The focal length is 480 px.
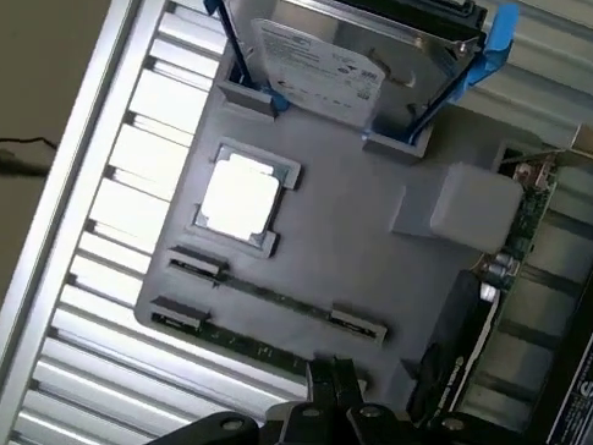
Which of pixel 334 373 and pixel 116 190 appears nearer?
pixel 334 373

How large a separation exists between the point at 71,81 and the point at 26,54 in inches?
5.14

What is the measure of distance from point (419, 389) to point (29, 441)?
0.28 m

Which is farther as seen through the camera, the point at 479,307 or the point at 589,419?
the point at 589,419

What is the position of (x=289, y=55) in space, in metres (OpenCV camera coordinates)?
(-0.003, -0.077, 0.225)

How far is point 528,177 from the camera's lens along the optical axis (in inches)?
9.99

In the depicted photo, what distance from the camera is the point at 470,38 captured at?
16.6cm

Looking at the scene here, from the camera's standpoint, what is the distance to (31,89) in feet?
3.56

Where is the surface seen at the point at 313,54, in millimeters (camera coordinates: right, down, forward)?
(7, -73, 213)

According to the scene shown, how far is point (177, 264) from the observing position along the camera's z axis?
0.30 metres

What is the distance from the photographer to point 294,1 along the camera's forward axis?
0.566ft

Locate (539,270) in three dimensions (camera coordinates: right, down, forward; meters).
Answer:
(0.163, 0.032, 0.320)

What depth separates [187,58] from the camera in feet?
1.08

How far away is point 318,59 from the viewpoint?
21.5cm

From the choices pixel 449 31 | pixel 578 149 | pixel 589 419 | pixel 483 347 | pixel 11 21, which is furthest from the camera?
pixel 11 21

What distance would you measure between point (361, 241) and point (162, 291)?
13.6 centimetres

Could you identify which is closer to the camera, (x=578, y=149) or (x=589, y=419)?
(x=578, y=149)

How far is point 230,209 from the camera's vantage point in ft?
1.00

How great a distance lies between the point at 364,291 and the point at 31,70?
3.533ft

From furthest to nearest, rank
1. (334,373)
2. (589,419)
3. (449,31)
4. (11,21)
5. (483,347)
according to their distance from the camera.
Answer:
(11,21) → (589,419) → (483,347) → (449,31) → (334,373)

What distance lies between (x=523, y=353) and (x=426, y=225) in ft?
0.61

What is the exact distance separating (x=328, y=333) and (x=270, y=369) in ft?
0.15

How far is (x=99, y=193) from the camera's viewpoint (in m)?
0.33
